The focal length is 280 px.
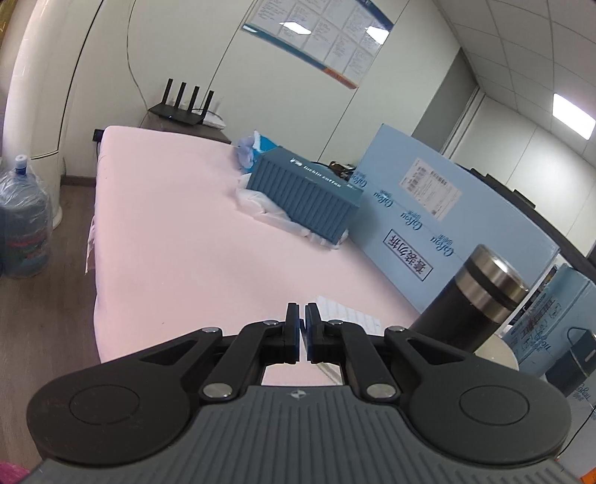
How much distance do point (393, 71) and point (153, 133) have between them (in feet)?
7.99

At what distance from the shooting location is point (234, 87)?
1619mm

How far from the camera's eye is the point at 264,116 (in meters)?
1.90

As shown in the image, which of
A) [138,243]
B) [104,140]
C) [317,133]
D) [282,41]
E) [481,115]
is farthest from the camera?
[481,115]

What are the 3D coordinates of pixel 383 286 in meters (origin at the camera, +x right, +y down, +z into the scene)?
(0.170, 0.086, 0.538)

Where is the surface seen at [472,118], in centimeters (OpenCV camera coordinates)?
(272.9, -195.6, 342.2)

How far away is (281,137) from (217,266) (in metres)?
1.95

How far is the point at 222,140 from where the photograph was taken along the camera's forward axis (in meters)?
1.38

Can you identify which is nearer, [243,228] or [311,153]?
[243,228]

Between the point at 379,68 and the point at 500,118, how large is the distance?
256.3cm

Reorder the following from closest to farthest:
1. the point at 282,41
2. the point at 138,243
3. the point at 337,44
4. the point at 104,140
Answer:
the point at 138,243 < the point at 104,140 < the point at 282,41 < the point at 337,44

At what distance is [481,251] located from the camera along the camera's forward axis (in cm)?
20.4

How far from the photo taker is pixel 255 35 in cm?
142.8

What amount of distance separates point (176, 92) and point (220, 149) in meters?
1.05

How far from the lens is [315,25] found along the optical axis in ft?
5.11

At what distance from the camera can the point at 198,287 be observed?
310 millimetres

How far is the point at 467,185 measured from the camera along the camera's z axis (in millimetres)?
448

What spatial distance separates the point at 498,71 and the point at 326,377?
384.9 centimetres

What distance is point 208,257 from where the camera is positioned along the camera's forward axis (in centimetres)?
36.2

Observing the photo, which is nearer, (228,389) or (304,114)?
(228,389)

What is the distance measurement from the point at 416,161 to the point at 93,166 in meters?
1.79

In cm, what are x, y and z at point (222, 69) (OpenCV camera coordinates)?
(-48.1, -110.8, 148.5)

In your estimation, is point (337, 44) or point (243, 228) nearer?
point (243, 228)
